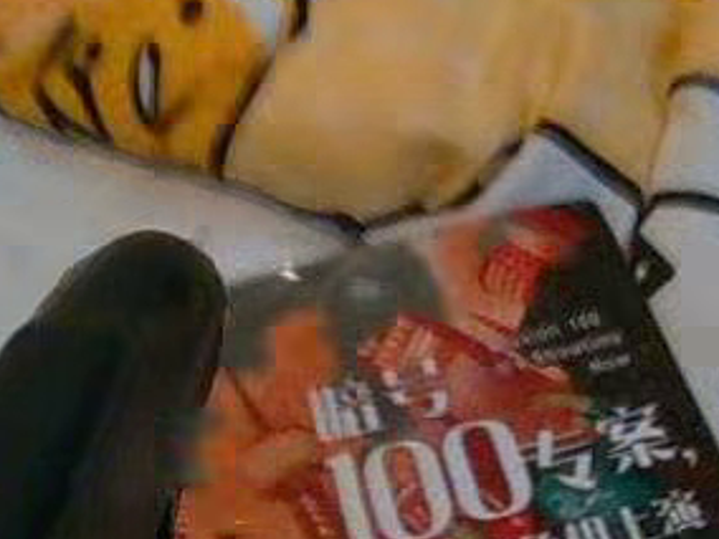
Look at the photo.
From the viewpoint of this shot, is the spot at pixel (x=677, y=241) under 16 inches away? Reply YES or NO.
=> YES
How far apart are the spot at pixel (x=229, y=459) and the spot at pixel (x=317, y=99) in real space, point to point?
=> about 4.3 inches
What distance is the spot at pixel (x=581, y=18) from the camera at?
=> about 12.0 inches
Distance of the spot at pixel (x=317, y=99) from the lens?
=> about 11.6 inches
